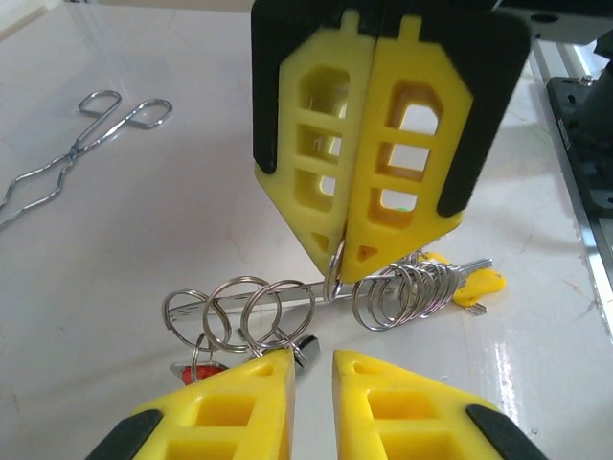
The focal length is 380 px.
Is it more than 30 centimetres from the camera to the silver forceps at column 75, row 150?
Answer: yes
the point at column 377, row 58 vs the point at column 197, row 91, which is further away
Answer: the point at column 197, row 91
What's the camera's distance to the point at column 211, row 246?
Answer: 28.8 centimetres
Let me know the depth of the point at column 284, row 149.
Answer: 8.8 centimetres
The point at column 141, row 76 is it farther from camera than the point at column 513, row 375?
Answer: yes
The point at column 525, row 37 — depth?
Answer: 6.2 centimetres
